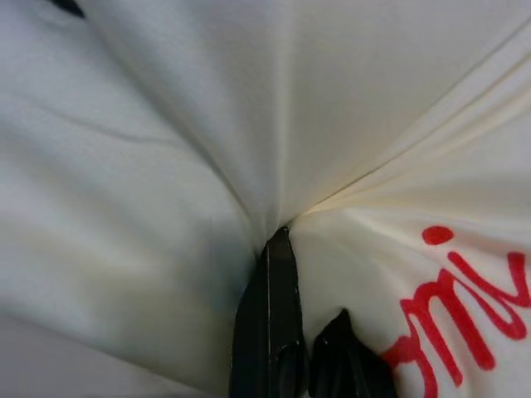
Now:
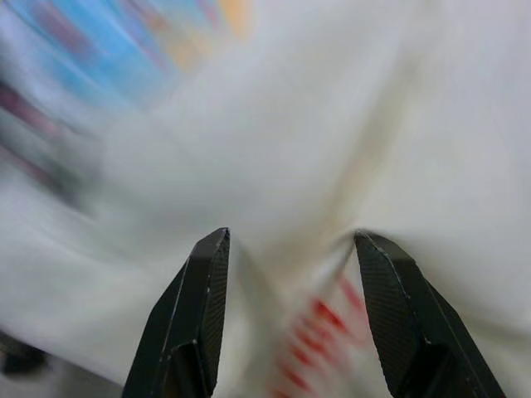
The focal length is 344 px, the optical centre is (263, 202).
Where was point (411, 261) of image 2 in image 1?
on the gripper
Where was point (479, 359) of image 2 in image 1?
on the gripper
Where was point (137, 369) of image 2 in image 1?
on the gripper
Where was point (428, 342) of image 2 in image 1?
on the gripper
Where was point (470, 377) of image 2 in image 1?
on the gripper
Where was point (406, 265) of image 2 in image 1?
on the gripper
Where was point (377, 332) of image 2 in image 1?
on the gripper
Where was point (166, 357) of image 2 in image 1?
on the gripper
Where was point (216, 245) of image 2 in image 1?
on the gripper
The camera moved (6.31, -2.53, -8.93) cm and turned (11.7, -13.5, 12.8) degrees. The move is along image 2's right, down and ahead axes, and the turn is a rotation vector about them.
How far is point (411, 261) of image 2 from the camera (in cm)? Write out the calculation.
In image 1: it moves with the camera, so can't triangulate
Depth ≈ 8.5 cm
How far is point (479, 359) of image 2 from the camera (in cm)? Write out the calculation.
In image 1: it moves with the camera, so can't triangulate
Depth ≈ 6.6 cm
